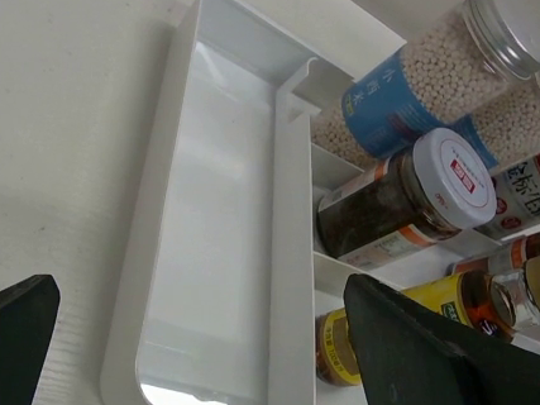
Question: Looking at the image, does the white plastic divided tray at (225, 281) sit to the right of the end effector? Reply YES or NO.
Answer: YES

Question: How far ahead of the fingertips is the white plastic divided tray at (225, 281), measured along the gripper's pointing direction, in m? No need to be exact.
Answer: 0.08 metres

